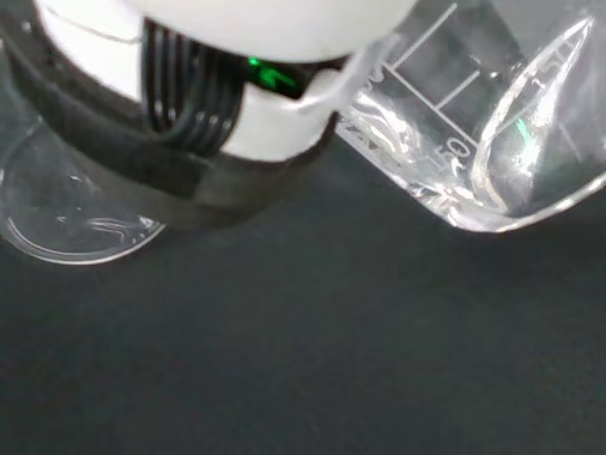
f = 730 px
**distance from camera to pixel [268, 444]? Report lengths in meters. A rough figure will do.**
0.21 m.

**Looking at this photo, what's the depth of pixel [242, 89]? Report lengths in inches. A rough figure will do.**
4 in.

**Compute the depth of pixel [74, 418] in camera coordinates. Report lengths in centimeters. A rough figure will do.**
21 cm.

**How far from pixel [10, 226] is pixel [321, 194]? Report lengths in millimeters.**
100 mm.

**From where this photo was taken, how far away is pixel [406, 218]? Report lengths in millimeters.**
249 mm.

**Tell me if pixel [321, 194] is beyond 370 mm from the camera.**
No.

